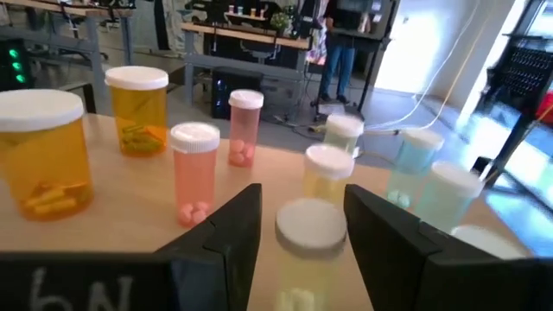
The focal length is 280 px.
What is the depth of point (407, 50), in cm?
427.0
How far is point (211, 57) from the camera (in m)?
2.959
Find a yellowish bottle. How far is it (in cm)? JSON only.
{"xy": [43, 146], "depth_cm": 14.5}
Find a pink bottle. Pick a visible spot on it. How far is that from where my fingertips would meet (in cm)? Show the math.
Where the fingertips would meet: pixel (303, 201), depth ~ 10.9 cm
Pink bottle: pixel (246, 98), depth ~ 22.3 cm
Ahead = object depth - fingertip depth = 22.3 - 10.9 = 11.4 cm
Right of the fingertips ~ -3.4 cm
Down from the fingertips ~ -6.3 cm
Total distance = sqrt(ahead**2 + right**2 + down**2) = sqrt(11.4**2 + (-3.4)**2 + (-6.3)**2) = 13.5 cm
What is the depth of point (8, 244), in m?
0.144
